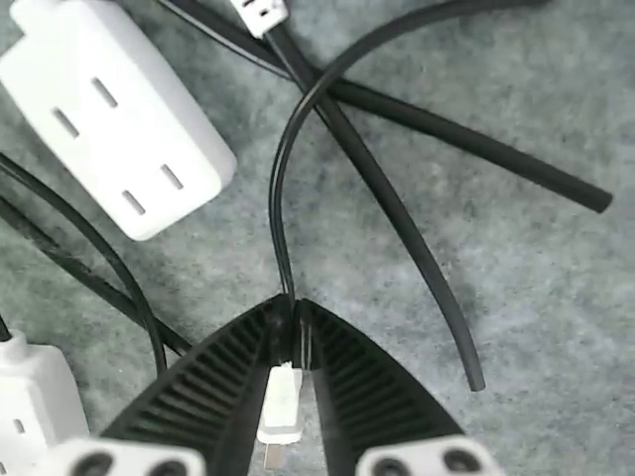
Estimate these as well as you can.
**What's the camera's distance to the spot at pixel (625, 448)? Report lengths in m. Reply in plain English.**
From where the picture was taken, the spot at pixel (625, 448) is about 0.171 m away.

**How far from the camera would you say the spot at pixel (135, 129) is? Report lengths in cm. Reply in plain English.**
In camera coordinates, the spot at pixel (135, 129) has a depth of 10.5 cm.

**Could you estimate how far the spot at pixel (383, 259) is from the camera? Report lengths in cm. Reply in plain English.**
The depth of the spot at pixel (383, 259) is 13.7 cm.

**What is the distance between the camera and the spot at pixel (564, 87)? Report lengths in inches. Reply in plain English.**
The spot at pixel (564, 87) appears at a camera distance of 4.5 in.

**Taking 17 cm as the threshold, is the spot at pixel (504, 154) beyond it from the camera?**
No

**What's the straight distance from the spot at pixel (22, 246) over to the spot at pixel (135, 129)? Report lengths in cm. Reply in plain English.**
A straight line from the spot at pixel (22, 246) to the spot at pixel (135, 129) would be 6.6 cm long.

